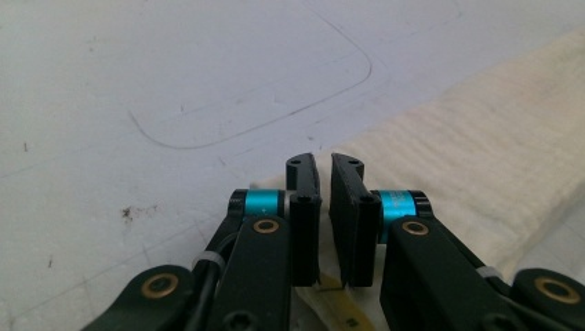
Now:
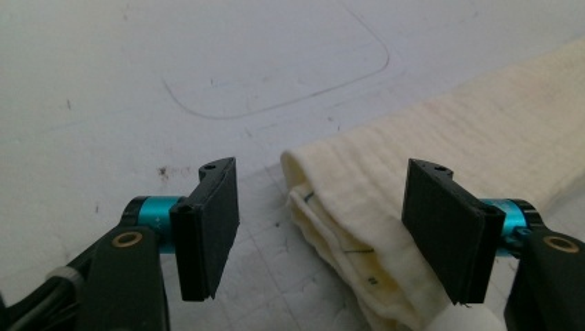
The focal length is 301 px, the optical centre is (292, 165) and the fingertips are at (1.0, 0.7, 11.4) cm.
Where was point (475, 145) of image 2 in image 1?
[464, 154]
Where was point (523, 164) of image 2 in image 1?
[518, 173]
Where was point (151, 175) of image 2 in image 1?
[113, 218]
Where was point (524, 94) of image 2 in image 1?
[518, 92]
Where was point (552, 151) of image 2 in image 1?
[551, 154]
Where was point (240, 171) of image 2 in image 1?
[213, 205]
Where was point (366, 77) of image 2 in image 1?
[348, 90]
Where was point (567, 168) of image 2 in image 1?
[568, 174]
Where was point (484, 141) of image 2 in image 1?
[474, 148]
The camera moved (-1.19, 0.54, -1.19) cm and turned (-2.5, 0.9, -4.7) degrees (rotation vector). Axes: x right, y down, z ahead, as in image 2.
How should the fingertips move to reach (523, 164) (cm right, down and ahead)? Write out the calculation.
Match in image 1: (518, 173)
Lens distortion: small
With the camera's turn undone = (518, 173) rotated by (2.5, -0.9, 4.7) degrees = (510, 178)
Disparity in y = 178 - 164 = 14 px
Pixels from centre = 178 - 165 = 13 px
Depth = (focal length * move down - pixels from centre * move ahead) / disparity = (301 * 0.54 - 13 * (-1.19)) / 14 = (162.54 - (-15.47)) / 14 = 178.01 / 14 = 12.7 cm
Right of the camera: about 9.9 cm
Down from the camera: about 0.0 cm
Offset = (right, down, depth) - fingertips = (9.9, 0.0, 12.7) - (1.0, 0.7, 11.4) = (8.9, -0.7, 1.3) cm
Between the fingers? no
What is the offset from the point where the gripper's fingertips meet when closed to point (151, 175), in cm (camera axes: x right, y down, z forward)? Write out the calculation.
Match in image 1: (113, 218)
Lens distortion: small
With the camera's turn undone = (113, 218) rotated by (2.5, -0.9, 4.7) degrees = (104, 190)
Disparity in x = 104 - 151 = -47 px
Pixels from centre = 104 - 292 = -188 px
Depth = (focal length * move right - pixels from centre * move ahead) / disparity = (301 * (-1.19) - (-188) * (-1.19)) / (-47) = (-358.19 - 223.72) / (-47) = -581.91 / (-47) = 12.4 cm
Right of the camera = (x - centre x) * depth / focal length = (151 - 292) * 12.4 / 301 = -5.8 cm
Down from the camera = (y - centre y) * depth / focal length = (175 - 165) * 12.4 / 301 = 0.4 cm
Offset = (right, down, depth) - fingertips = (-5.8, 0.4, 12.4) - (1.0, 0.7, 11.4) = (-6.8, -0.3, 1.0) cm
Between the fingers? no
